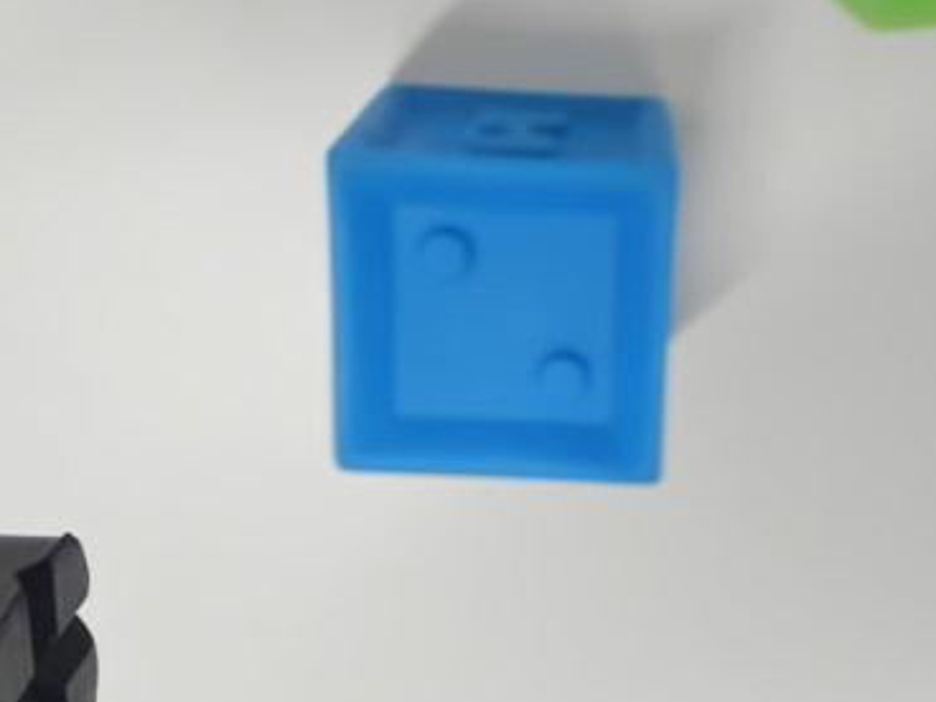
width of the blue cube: 0.05 meters.
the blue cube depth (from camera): 0.20 meters.
